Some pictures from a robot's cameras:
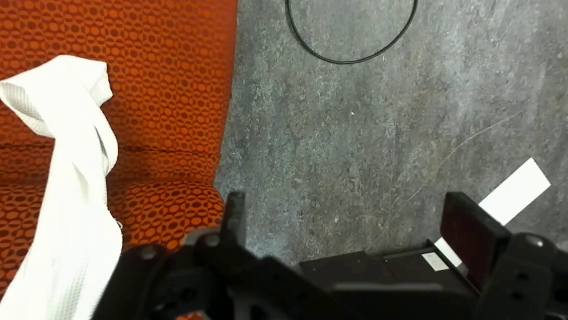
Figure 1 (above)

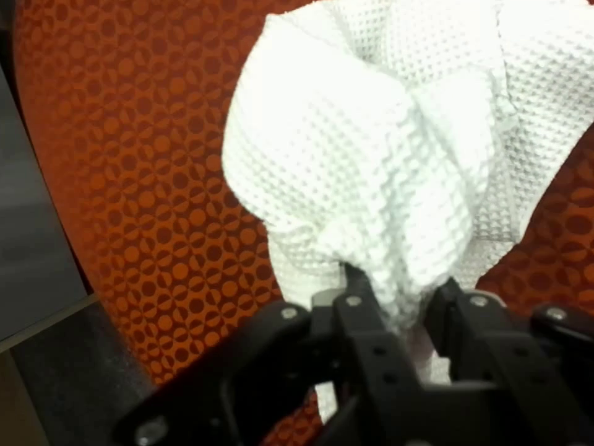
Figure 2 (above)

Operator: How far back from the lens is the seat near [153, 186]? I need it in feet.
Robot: approx. 1.1 ft
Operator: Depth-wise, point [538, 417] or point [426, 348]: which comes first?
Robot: point [538, 417]
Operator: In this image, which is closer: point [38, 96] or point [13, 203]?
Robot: point [38, 96]
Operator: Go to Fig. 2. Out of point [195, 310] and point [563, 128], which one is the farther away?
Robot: point [195, 310]
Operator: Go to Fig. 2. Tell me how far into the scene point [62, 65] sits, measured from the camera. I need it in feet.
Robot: approx. 1.1 ft
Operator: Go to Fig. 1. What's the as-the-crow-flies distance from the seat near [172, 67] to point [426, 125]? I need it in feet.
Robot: approx. 3.5 ft
